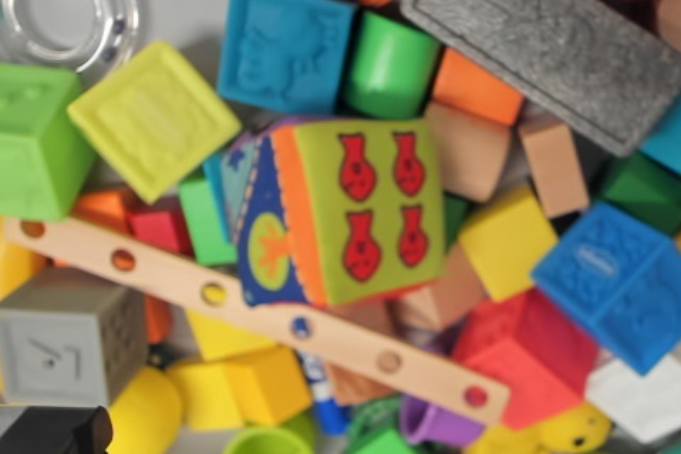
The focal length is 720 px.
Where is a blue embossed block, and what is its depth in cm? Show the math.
Pixel: (623, 281)
Opposite edges: (582, 328), (669, 237)
Apparent span = sqrt((669 - 582)^2 + (328 - 237)^2) = 126 px
Actual span: about 5.7 cm
Distance from the camera = focal length * actual span / apparent span = 720 * 5.7 / 126 = 32.6 cm
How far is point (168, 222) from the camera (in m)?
0.38
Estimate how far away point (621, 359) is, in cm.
35.0
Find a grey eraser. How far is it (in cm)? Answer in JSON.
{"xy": [546, 29], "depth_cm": 32.2}
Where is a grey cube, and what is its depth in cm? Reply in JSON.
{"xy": [68, 338], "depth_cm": 35.4}
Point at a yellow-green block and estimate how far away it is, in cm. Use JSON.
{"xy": [154, 118], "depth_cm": 34.0}
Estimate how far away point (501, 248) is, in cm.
37.5
